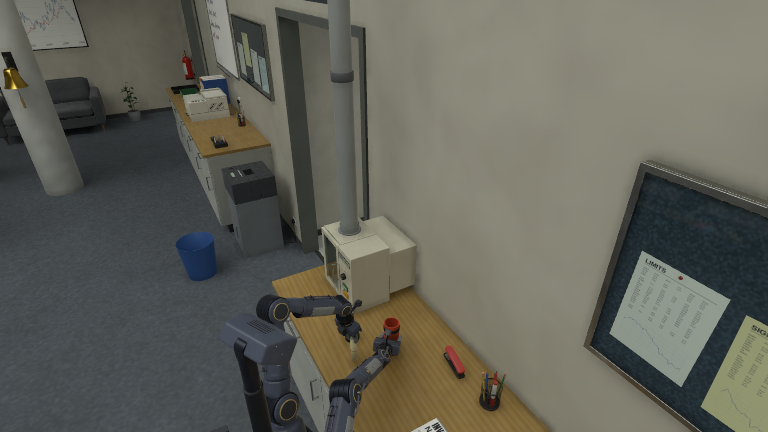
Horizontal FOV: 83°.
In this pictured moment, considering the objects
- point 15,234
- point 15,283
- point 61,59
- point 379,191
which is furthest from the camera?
point 61,59

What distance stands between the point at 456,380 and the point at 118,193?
5.070 metres

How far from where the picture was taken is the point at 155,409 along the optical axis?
274.0 cm

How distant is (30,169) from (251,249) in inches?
163.11

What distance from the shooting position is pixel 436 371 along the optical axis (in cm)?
190.1

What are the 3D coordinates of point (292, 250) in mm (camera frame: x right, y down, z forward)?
(-893, 337, 4265)

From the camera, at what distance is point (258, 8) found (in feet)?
11.768

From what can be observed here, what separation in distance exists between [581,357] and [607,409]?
170 millimetres

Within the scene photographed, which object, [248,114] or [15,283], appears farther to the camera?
[248,114]

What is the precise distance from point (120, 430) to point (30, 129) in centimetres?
396.5

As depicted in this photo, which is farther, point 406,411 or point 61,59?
point 61,59

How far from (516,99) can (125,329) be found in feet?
10.928

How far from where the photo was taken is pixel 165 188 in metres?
5.458

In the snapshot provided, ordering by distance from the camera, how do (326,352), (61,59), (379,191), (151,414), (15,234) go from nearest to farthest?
(326,352), (379,191), (151,414), (15,234), (61,59)

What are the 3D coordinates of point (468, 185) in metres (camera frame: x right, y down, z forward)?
(0.334, -0.121, 1.727)

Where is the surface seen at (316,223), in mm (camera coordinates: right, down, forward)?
(-636, 71, 4121)

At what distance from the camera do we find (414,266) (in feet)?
7.476

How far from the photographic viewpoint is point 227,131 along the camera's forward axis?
4.656 m

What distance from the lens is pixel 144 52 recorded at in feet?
25.562

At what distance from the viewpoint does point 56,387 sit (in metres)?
2.885

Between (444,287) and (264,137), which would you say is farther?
(264,137)

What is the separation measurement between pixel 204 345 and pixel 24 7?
691.9 cm

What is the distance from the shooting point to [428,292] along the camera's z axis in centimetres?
224.0
